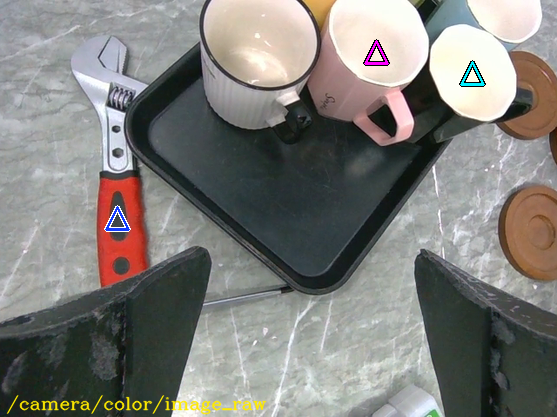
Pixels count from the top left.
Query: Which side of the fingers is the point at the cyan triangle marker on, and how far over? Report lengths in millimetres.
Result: 125 millimeters right
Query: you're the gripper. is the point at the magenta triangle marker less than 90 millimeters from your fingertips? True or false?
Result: false
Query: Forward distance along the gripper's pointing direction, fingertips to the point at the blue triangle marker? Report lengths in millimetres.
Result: 105 millimeters
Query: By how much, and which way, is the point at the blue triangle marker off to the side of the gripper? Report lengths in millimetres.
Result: 164 millimeters left
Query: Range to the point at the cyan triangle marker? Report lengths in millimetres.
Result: 308 millimeters
